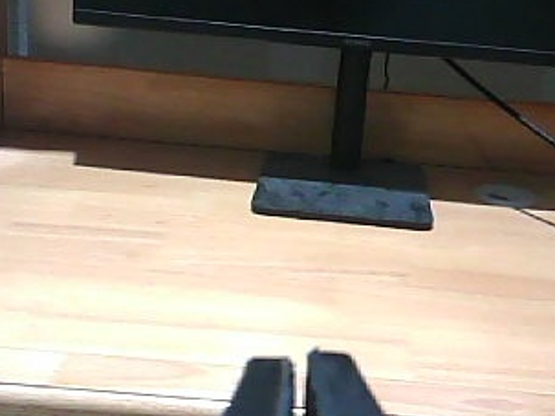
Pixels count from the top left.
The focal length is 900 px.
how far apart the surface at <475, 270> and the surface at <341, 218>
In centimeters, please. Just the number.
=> 14
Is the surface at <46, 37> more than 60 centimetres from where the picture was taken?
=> yes
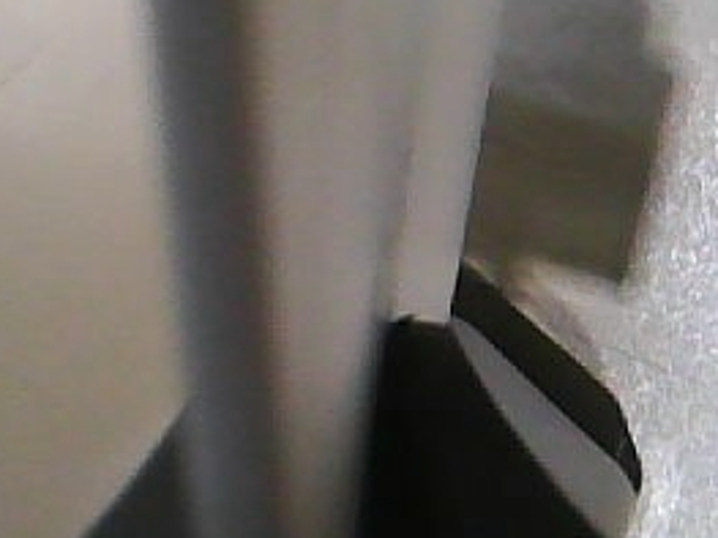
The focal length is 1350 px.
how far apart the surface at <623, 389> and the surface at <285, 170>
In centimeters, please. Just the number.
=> 65
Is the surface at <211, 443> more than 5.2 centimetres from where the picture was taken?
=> yes
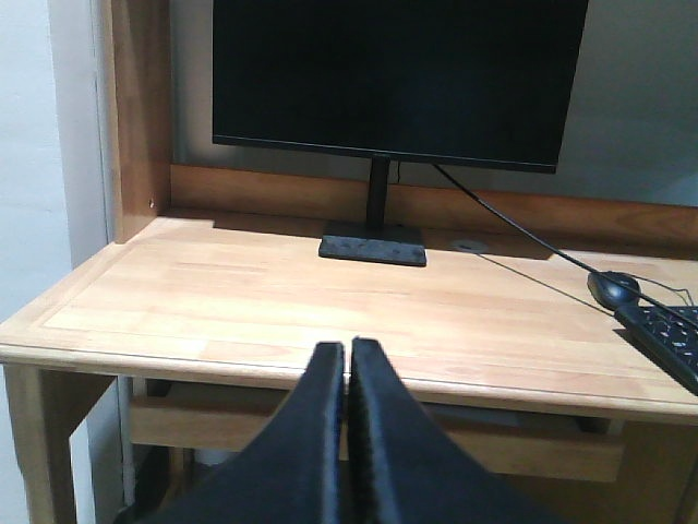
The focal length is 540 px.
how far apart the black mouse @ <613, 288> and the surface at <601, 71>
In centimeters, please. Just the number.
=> 45
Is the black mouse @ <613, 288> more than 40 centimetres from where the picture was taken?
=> yes
